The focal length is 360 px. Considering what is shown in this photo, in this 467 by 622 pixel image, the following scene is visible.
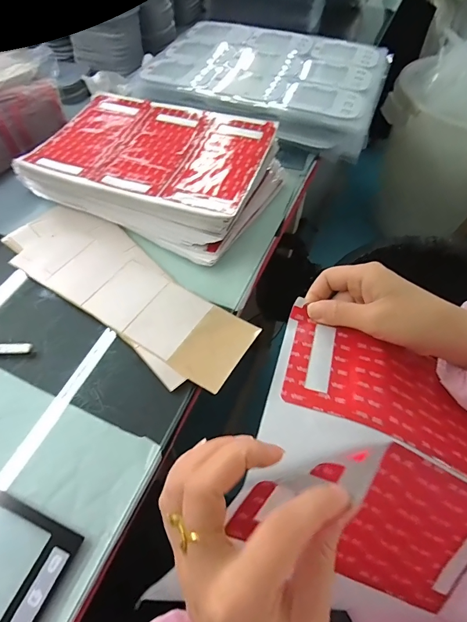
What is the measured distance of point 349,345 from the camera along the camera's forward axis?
11.82 inches

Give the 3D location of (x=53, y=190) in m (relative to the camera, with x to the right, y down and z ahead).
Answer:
(-0.265, -0.177, 0.533)

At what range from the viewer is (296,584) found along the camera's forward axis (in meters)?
0.173

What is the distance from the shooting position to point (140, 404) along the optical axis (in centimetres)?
38.8

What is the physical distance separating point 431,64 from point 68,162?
1291 millimetres

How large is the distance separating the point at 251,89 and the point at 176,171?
0.266 metres

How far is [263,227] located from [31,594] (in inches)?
19.01

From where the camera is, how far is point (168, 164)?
0.509m

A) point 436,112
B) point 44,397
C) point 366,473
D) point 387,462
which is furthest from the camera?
point 436,112

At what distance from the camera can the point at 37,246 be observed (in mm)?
504

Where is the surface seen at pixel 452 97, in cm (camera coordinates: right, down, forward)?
(70.3, -68.6, 116.7)

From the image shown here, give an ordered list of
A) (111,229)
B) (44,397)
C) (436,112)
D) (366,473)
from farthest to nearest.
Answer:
(436,112)
(111,229)
(44,397)
(366,473)

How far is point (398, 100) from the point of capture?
4.018ft

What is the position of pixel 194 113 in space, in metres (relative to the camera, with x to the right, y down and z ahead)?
(-0.062, -0.315, 0.578)

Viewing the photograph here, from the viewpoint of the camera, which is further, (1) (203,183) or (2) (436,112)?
(2) (436,112)

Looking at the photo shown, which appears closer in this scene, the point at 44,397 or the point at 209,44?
the point at 44,397

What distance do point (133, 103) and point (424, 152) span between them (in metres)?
1.021

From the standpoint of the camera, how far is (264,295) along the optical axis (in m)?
0.889

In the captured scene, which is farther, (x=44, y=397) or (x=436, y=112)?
(x=436, y=112)

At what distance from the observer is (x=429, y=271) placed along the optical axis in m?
0.770

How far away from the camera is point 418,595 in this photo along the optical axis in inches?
10.60

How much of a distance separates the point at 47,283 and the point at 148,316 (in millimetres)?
142

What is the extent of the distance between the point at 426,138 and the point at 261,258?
3.274 ft
